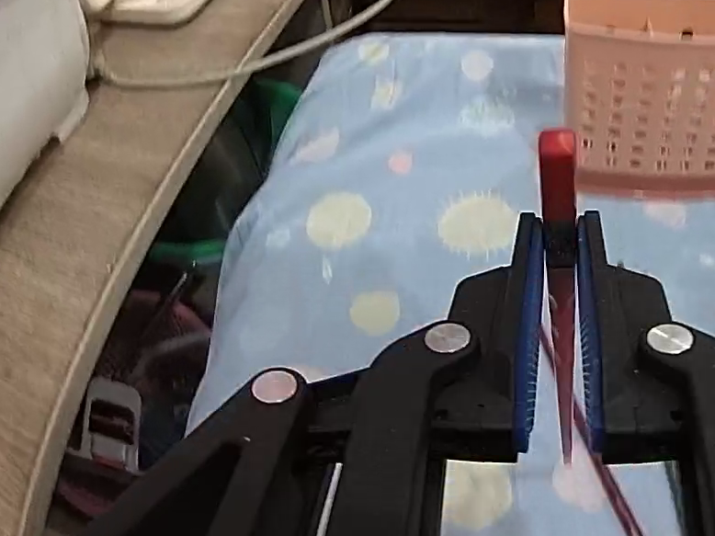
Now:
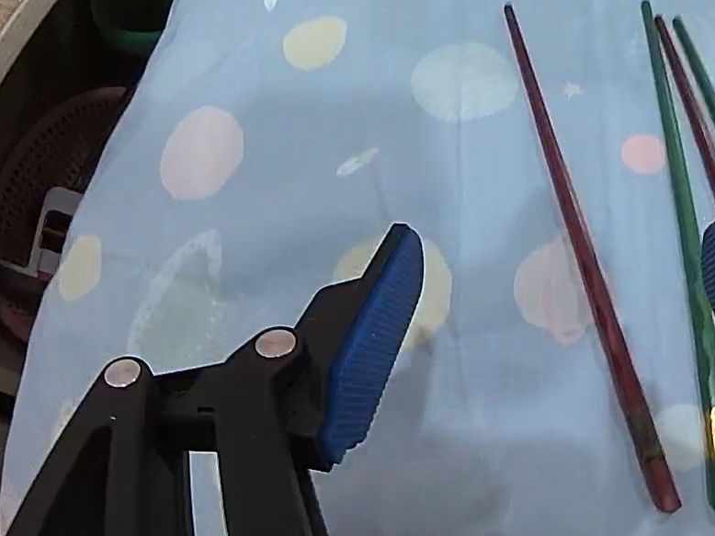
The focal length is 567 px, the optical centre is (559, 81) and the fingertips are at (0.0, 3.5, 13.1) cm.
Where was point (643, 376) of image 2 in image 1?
[642, 525]
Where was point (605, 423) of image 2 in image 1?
out of view
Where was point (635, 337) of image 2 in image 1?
[634, 502]
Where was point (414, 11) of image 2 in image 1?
[447, 283]
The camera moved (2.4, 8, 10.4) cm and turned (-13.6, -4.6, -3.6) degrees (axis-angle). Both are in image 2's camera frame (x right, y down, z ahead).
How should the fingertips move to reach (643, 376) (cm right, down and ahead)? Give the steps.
In image 1: (642, 525)
Lens distortion: too large to triangulate
Depth by eye: about 17.8 cm
Right of the camera: about 3.0 cm
Down from the camera: about 10.4 cm
Offset = (right, down, depth) - fingertips = (3.0, 10.4, 17.8) - (0.0, 3.5, 13.1) = (3.0, 6.9, 4.7) cm
Is that point where the fingertips would close? no
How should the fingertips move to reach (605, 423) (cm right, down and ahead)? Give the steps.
In image 1: out of view, so can't triangulate
Depth by eye: about 16.6 cm
Right of the camera: about 1.6 cm
Down from the camera: about 11.6 cm
Offset = (right, down, depth) - fingertips = (1.6, 11.6, 16.6) - (0.0, 3.5, 13.1) = (1.6, 8.1, 3.5) cm
Is that point where the fingertips would close? no
